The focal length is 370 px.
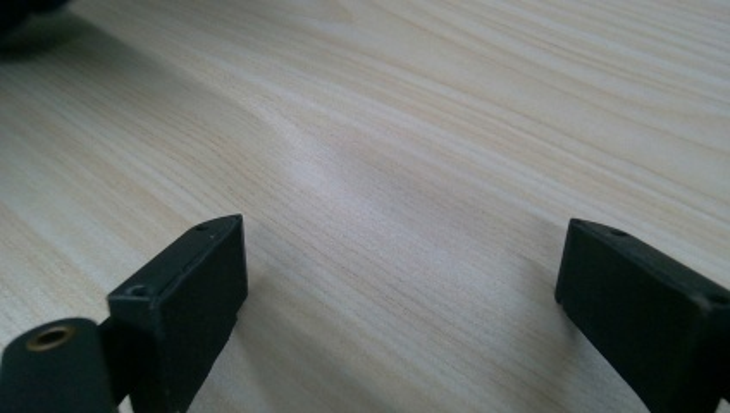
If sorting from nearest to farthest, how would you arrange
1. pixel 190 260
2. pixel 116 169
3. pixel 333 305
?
1. pixel 190 260
2. pixel 333 305
3. pixel 116 169

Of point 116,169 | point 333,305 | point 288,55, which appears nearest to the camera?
point 333,305

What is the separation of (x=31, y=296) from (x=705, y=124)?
0.220m

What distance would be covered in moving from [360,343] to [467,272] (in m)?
0.036

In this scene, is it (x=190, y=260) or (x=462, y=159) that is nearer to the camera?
(x=190, y=260)

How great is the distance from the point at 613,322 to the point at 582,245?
17mm

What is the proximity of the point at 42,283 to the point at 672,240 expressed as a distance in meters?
0.183

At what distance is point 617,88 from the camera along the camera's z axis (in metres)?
0.138

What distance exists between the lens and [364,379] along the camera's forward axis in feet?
0.306

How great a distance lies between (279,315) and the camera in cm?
10.1

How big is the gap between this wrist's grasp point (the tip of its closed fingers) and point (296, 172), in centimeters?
3.7

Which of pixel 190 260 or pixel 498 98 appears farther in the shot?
pixel 498 98

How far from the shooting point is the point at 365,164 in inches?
4.84

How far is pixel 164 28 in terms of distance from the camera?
0.154 meters

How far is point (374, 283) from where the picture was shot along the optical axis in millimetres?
105

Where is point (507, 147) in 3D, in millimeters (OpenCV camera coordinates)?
(49, -21, 126)

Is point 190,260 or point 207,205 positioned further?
point 207,205

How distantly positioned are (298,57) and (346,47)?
0.020 m

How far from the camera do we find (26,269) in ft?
0.350

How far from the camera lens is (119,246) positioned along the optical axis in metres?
0.110

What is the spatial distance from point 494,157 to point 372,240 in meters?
0.051

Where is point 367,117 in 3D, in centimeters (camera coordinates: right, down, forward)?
(0.1, -3.2, 13.2)

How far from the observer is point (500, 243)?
110mm

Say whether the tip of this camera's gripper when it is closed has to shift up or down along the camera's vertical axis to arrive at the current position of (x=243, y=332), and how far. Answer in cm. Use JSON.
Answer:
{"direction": "down", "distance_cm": 2.5}

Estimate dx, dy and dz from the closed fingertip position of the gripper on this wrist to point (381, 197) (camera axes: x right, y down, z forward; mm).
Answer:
(-3, -12, 5)

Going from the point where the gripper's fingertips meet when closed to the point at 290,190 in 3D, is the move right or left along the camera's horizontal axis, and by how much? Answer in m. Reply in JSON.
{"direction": "left", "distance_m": 0.032}

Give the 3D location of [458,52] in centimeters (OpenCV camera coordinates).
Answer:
(3.8, -6.2, 14.8)
